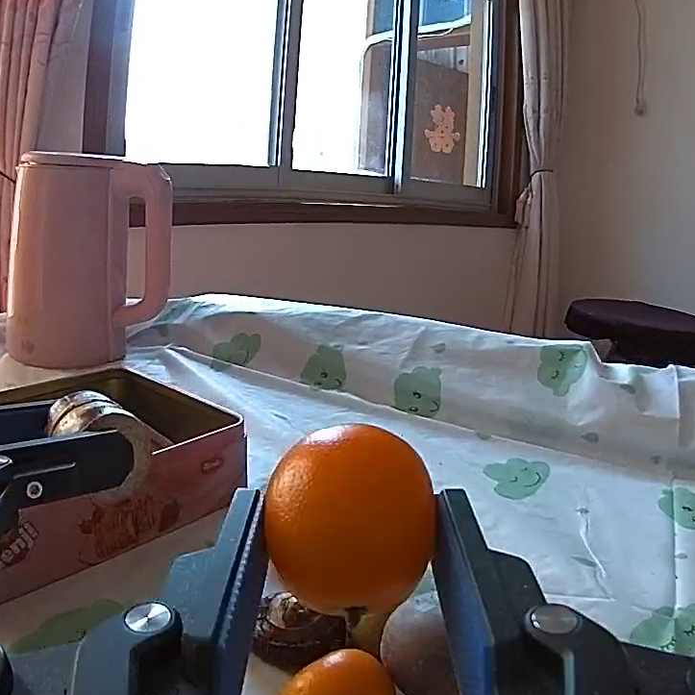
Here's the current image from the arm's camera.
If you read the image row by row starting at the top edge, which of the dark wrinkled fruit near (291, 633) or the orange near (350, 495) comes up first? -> The orange.
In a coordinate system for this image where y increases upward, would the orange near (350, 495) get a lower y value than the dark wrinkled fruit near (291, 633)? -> No.
